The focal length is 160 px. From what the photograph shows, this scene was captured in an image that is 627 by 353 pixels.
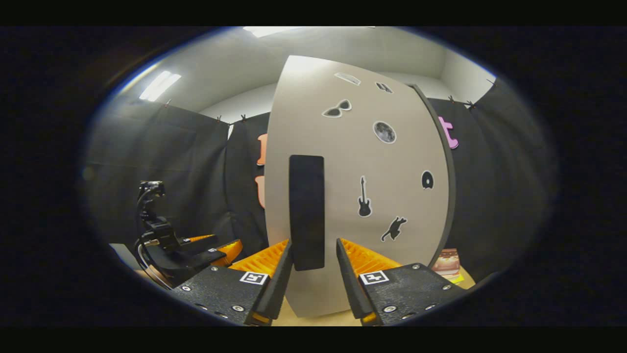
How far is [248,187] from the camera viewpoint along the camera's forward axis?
2.577 ft

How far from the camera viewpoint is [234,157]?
0.789 m

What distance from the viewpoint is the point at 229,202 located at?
29.10 inches

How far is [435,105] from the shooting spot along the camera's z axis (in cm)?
68.6

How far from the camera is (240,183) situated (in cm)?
77.5

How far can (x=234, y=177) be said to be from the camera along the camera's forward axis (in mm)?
768
